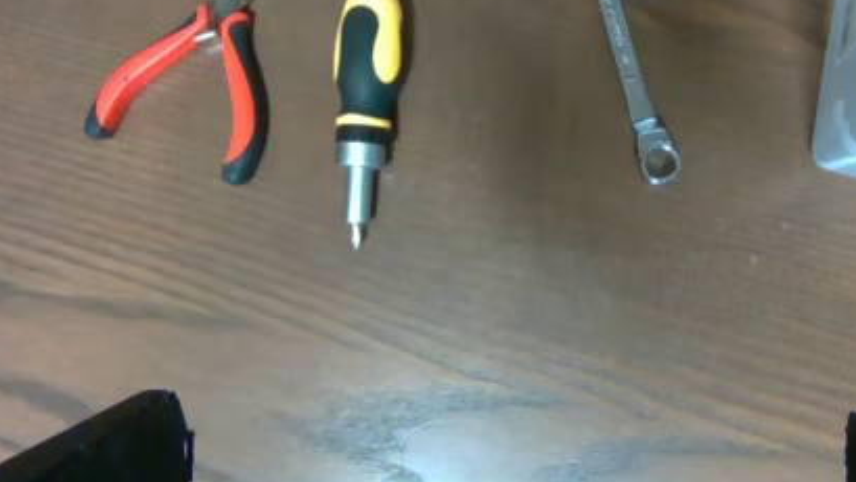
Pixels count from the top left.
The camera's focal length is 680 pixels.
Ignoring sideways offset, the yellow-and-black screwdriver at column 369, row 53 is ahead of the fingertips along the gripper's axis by 0.226 meters.
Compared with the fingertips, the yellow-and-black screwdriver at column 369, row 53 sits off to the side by 0.066 meters left.
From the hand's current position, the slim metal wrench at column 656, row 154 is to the right.
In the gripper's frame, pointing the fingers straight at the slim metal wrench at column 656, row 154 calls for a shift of 0.063 meters right and 0.050 meters down.
